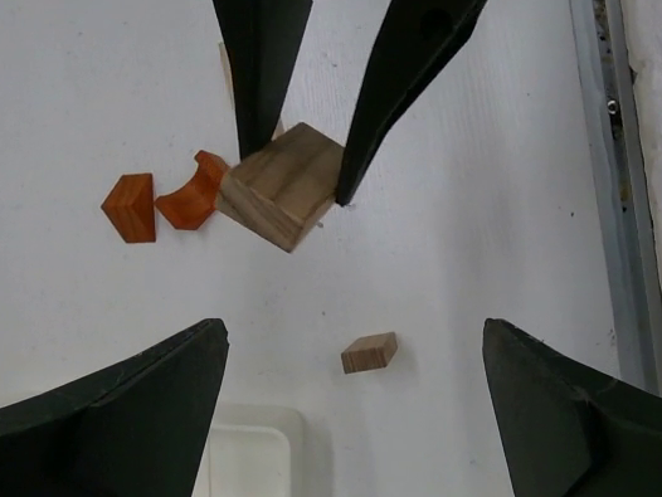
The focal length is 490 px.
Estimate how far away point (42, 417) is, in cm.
7.8
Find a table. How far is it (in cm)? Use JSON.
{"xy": [492, 258], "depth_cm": 37.0}
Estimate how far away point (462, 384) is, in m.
0.38
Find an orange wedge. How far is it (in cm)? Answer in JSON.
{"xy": [129, 208], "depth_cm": 39.2}
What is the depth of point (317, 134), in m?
0.20
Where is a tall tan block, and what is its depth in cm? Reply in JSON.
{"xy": [285, 195], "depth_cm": 15.9}
